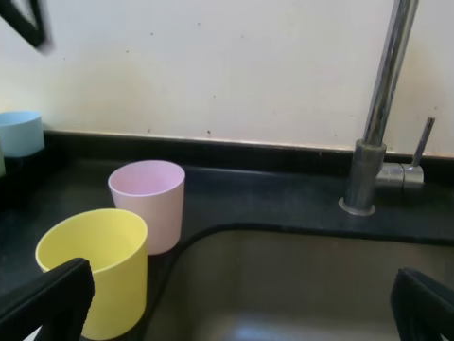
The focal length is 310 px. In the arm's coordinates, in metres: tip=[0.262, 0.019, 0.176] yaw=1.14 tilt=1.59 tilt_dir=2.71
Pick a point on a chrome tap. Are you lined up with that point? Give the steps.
Chrome tap: at (381, 104)
Going straight down, the gripper lands: below the picture
Error right in the picture ≈ 0.152 m
Error up in the picture ≈ 0.281 m
Picture right, in the arm's axes = (cos(yaw), sin(yaw)) = (cos(1.14), sin(1.14)) = (0.418, 0.909)
Picture up, in the arm's axes = (-sin(yaw), cos(yaw)) = (-0.909, 0.418)
Move = error right × picture right + error up × picture up = 0.152 × (0.418, 0.909) + 0.281 × (-0.909, 0.418) = (-0.192, 0.256) m
Goal = tip + move = (0.262, 0.019) + (-0.192, 0.256) = (0.070, 0.275) m
Length of the move = √((-0.192)² + 0.256²) = 0.320 m
Lined up (within 0.02 m)? 0.320 ≥ 0.02, so no
